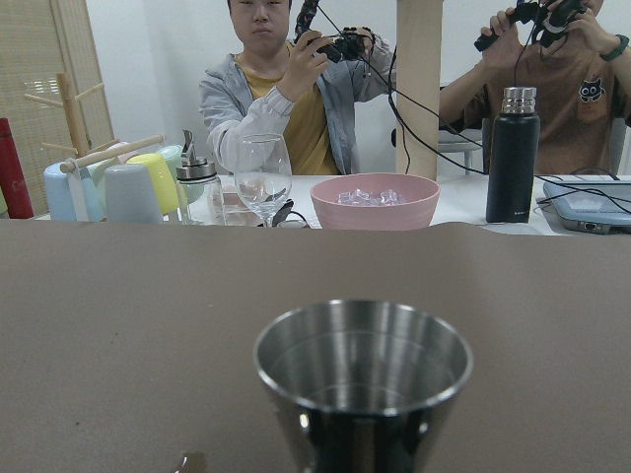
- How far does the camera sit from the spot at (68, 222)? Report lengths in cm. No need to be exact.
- 60 cm.
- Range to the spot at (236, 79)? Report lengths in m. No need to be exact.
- The spot at (236, 79) sits about 1.21 m away.
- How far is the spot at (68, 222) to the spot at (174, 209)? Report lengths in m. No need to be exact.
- About 0.15 m.
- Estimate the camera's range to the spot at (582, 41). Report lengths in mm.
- Somewhere near 1019 mm.
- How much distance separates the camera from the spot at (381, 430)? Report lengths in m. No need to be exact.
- Roughly 0.15 m from the viewpoint.
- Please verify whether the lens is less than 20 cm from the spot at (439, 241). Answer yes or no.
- no
